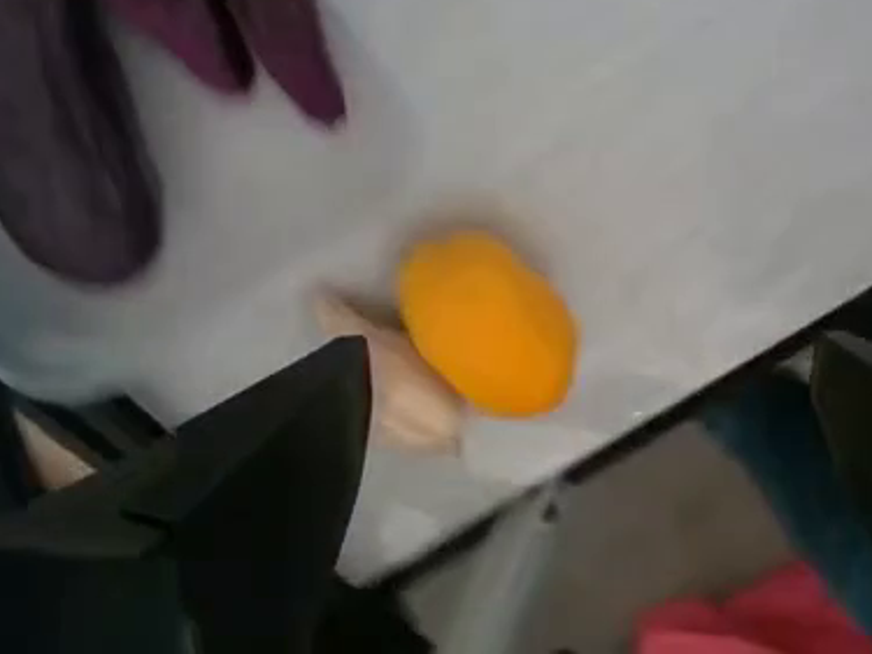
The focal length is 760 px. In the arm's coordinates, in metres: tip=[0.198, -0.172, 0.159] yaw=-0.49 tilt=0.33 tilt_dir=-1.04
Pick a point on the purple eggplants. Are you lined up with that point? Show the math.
Purple eggplants: pixel (3, 75)
Where the gripper would land: (407, 57)
Offset right in the image ≈ -0.110 m
Offset up in the image ≈ 0.014 m (as if seen from straight overhead; perspective puts the point's pixel below the landing spot)
Image right, in the arm's axes = (cos(yaw), sin(yaw)) = (cos(-0.49), sin(-0.49)) = (0.882, -0.471)
Image up, in the arm's axes = (-sin(yaw), cos(yaw)) = (0.471, 0.882)
Move = offset right × image right + offset up × image up = -0.110 × (0.882, -0.471) + 0.014 × (0.471, 0.882) = (-0.090, 0.064) m
Goal = tip + move = (0.198, -0.172) + (-0.090, 0.064) = (0.108, -0.108) m
Distance to move = √((-0.090)² + 0.064²) = 0.110 m
Lined up (within 0.02 m)? 0.110 ≥ 0.02, so no
